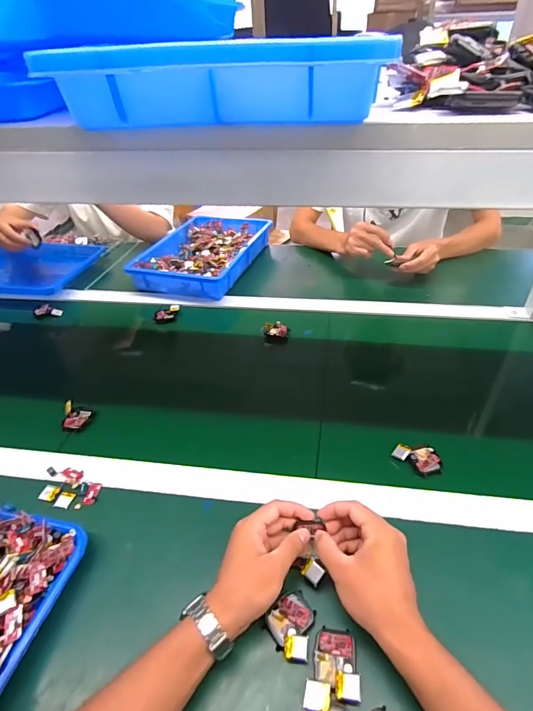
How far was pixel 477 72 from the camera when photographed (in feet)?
0.811

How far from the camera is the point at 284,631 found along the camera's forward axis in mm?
388

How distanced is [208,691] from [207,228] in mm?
961

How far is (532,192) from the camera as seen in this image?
0.846 ft

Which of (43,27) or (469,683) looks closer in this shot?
(43,27)

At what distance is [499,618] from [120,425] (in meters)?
0.559

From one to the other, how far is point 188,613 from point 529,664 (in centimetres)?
32.5

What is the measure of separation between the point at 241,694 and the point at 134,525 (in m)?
0.206

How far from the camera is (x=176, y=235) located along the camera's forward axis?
1.025 metres

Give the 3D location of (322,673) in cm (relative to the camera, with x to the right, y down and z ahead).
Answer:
(5.3, 28.6, 36.1)

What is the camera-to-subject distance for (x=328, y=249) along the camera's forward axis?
949mm

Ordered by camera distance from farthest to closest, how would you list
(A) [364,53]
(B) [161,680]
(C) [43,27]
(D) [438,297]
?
(D) [438,297]
(B) [161,680]
(C) [43,27]
(A) [364,53]

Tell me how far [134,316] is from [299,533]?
83.2cm

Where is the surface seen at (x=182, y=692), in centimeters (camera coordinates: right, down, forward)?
(-6.6, 27.4, 33.6)

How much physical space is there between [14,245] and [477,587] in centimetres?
103.7

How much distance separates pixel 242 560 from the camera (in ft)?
1.245

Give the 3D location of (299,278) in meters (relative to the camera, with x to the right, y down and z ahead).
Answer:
(0.088, -0.203, 0.951)

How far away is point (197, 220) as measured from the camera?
1.059 metres

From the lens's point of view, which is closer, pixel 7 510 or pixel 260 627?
pixel 260 627

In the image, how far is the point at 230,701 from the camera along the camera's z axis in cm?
36.1

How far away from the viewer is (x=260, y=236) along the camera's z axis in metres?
0.970

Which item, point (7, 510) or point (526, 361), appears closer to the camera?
point (7, 510)

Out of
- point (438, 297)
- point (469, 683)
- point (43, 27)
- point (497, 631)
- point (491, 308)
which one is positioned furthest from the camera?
point (438, 297)
